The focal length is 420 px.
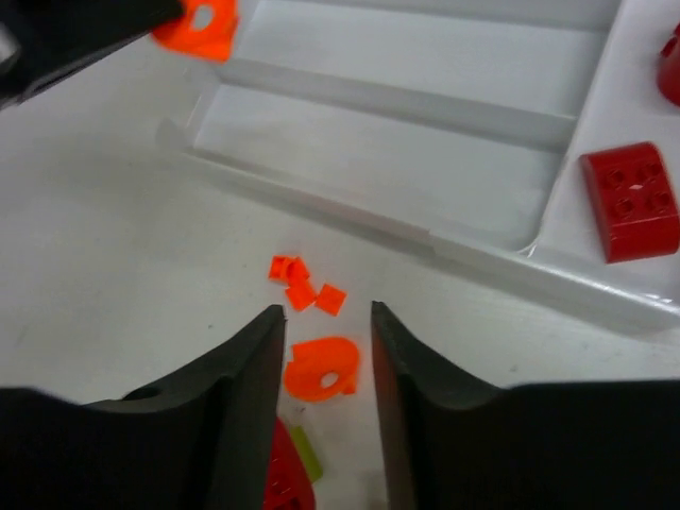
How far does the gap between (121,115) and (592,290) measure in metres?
0.381

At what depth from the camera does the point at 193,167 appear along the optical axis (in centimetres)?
32.7

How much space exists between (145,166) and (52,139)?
0.400ft

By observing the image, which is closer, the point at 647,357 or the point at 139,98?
the point at 647,357

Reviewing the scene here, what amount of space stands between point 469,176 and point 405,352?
0.183 metres

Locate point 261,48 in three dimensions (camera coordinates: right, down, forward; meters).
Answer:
(-0.063, -0.166, 0.330)

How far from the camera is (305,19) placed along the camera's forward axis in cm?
32.2

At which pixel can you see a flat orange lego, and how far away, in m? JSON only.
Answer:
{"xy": [322, 369], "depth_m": 0.254}

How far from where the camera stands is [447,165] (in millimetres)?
260

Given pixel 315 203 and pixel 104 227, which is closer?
pixel 315 203

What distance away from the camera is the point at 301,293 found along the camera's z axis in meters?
0.271

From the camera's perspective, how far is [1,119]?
41.8 cm

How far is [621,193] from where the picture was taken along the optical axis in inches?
8.23

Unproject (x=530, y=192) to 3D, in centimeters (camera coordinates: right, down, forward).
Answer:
(10.8, -3.8, 24.0)

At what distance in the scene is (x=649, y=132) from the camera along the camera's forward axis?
9.04 inches

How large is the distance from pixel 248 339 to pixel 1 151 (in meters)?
0.448

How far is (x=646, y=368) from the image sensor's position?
209 millimetres

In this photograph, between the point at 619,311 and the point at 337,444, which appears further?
the point at 337,444
